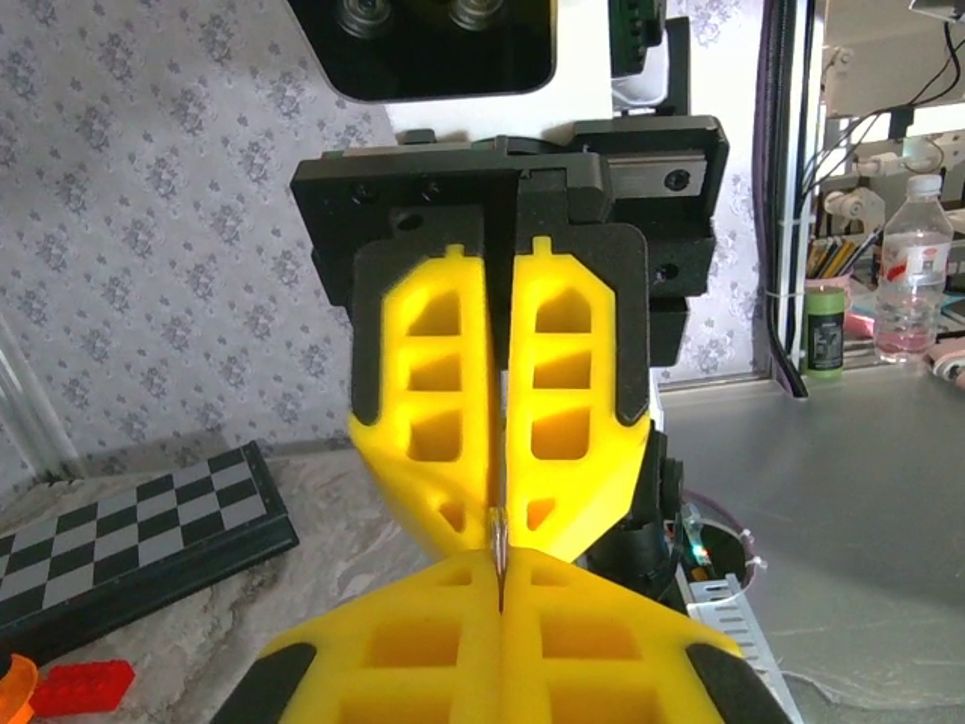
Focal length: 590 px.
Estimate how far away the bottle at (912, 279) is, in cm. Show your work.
Real size ≈ 22.5 cm
Opposite edges: (904, 361), (924, 175)
Size in pixels = √((924 - 904)² + (361 - 175)²) = 187 px
Distance = focal length · real size / size in pixels = 590 · 22.5 / 187 = 71.0 cm
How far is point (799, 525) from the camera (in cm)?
52.9
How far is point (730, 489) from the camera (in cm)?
58.7
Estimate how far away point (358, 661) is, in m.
0.063
